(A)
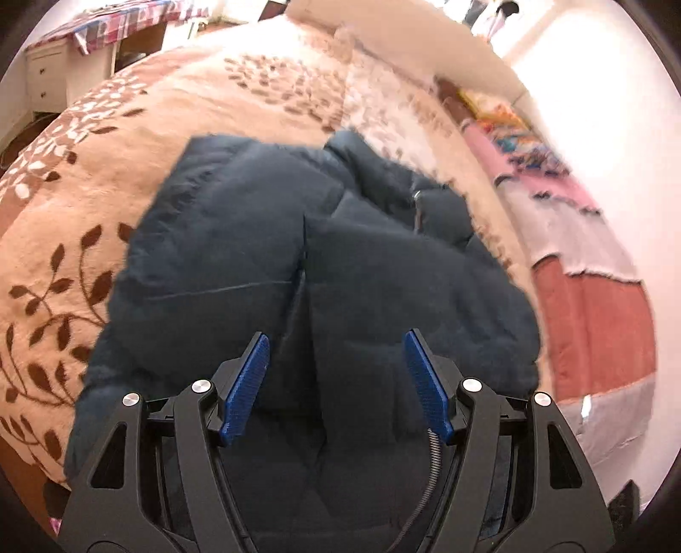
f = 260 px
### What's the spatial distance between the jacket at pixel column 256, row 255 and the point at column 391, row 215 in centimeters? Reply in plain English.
Going straight from the jacket at pixel column 256, row 255 to the point at column 391, row 215 covers 18.0 centimeters.

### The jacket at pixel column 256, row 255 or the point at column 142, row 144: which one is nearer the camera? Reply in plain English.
From the camera's viewpoint, the closer of the jacket at pixel column 256, row 255 and the point at column 142, row 144 is the jacket at pixel column 256, row 255.

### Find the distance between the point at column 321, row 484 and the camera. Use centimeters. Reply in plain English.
The camera depth at the point at column 321, row 484 is 12.1 centimeters.

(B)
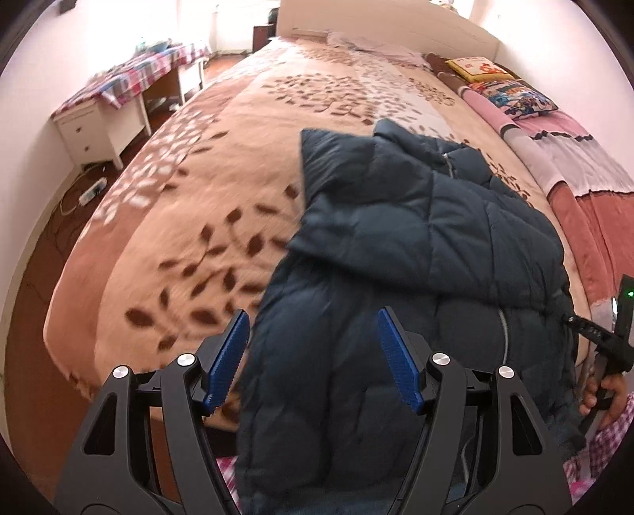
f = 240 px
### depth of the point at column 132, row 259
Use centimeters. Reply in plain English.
From the viewpoint of this photo, the point at column 132, row 259 is 22.1 centimeters away.

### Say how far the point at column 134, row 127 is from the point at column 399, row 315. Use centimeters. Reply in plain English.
The real-world distance between the point at column 134, row 127 and the point at column 399, row 315 is approximately 163.3 centimeters.

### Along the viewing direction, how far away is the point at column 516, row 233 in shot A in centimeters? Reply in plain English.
The point at column 516, row 233 in shot A appears at a camera distance of 62.4 centimeters.

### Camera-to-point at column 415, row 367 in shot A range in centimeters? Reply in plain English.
From where the picture was taken, the point at column 415, row 367 in shot A is about 9.9 centimeters away.

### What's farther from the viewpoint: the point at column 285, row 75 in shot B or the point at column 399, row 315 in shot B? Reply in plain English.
When the point at column 285, row 75 in shot B and the point at column 399, row 315 in shot B are compared by camera distance, the farther is the point at column 285, row 75 in shot B.

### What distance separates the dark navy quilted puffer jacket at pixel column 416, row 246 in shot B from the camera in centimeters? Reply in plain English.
The dark navy quilted puffer jacket at pixel column 416, row 246 in shot B appears at a camera distance of 21.1 centimeters.

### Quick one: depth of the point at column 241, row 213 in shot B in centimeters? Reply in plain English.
The point at column 241, row 213 in shot B sits 27.6 centimeters from the camera.

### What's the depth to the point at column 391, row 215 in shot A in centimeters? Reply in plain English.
Along the camera's viewing axis, the point at column 391, row 215 in shot A is 28.5 centimeters out.

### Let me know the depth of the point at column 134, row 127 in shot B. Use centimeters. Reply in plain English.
The camera depth at the point at column 134, row 127 in shot B is 100.8 centimeters.

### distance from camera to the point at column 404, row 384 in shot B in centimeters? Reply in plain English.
The point at column 404, row 384 in shot B lies at roughly 7.5 centimeters from the camera.

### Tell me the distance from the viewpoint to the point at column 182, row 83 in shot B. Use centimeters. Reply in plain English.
From where the picture was taken, the point at column 182, row 83 in shot B is about 128.3 centimeters away.

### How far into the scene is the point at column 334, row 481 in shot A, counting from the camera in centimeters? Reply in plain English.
From the lens, the point at column 334, row 481 in shot A is about 12.5 centimeters away.

